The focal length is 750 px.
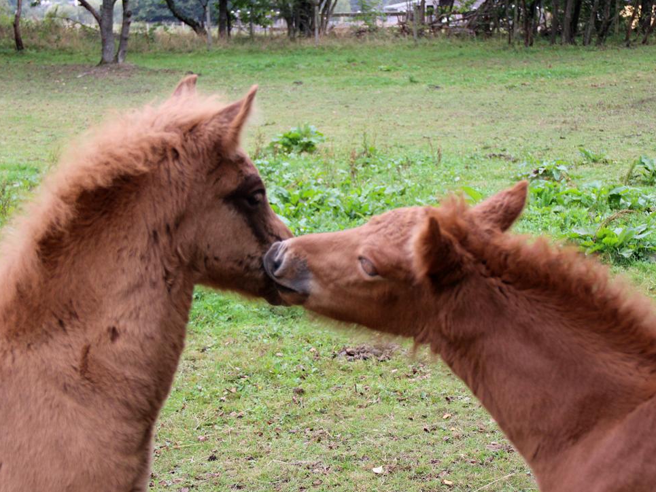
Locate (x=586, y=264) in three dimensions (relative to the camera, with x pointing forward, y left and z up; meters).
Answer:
(3.13, -1.07, -0.08)

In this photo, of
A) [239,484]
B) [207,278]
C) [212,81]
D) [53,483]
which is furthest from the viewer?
[212,81]

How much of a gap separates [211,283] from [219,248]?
206 millimetres

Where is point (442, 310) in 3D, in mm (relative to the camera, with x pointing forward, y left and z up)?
(3175, -481, -271)

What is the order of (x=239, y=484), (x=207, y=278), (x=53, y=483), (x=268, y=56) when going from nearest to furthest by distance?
(x=53, y=483), (x=207, y=278), (x=239, y=484), (x=268, y=56)

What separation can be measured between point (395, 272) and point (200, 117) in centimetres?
106

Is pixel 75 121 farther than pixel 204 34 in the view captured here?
No

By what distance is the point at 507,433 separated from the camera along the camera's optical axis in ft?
10.4

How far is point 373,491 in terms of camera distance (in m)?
4.47

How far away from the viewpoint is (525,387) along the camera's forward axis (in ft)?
9.95

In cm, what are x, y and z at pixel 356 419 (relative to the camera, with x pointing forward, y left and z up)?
(526, -20, -121)

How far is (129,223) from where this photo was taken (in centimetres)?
302

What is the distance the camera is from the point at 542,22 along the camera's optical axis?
112 ft

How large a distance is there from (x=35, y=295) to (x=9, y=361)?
0.91 ft

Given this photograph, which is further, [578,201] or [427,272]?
[578,201]

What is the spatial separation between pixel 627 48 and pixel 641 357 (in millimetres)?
27577

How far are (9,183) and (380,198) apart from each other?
497 centimetres

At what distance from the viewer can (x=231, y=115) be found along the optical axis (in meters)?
3.16

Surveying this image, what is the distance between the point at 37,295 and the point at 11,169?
9.24 m

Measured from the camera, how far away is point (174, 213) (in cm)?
307

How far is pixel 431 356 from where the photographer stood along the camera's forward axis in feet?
11.1

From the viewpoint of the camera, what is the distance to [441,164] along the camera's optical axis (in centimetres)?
1159
